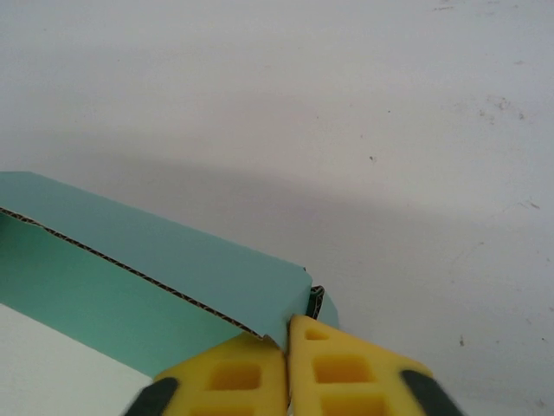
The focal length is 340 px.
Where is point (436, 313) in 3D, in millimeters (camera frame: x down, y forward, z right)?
(59, 187, 88)

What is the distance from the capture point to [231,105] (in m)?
0.28

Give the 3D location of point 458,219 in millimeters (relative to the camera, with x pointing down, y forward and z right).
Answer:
(8, 208, 111)

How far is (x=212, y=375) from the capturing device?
0.07 m

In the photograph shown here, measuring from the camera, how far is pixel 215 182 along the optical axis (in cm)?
25.3

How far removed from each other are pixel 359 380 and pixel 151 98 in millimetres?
303

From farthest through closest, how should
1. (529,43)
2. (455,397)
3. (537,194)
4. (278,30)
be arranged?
1. (278,30)
2. (529,43)
3. (537,194)
4. (455,397)

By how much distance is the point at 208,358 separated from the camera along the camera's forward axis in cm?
7.2

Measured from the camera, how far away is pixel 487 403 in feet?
0.54

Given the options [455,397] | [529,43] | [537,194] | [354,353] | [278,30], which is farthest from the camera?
[278,30]

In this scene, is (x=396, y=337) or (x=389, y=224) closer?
(x=396, y=337)

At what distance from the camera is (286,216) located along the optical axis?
0.23 m

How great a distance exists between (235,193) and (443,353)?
16.2 centimetres

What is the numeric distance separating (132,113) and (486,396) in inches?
12.75

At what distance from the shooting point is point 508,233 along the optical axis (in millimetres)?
199

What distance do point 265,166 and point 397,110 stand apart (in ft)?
0.35

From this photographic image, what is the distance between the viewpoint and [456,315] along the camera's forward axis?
0.18 metres

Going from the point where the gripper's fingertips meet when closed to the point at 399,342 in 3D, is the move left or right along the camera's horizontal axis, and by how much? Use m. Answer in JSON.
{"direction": "right", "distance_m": 0.065}

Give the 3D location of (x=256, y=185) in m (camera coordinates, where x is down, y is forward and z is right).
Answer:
(-0.016, 0.246, -0.016)

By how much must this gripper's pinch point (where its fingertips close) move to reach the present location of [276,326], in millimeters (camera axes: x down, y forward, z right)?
(-7, -12, -1)

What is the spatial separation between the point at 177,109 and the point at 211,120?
37 millimetres

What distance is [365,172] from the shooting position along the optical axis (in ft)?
0.77

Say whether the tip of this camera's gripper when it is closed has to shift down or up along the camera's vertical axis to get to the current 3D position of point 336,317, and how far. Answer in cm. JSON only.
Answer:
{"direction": "down", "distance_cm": 2.8}

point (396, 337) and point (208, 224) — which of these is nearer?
point (396, 337)

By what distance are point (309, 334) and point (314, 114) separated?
0.21m

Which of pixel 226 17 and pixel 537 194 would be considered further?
pixel 226 17

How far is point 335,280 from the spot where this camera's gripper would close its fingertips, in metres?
0.12
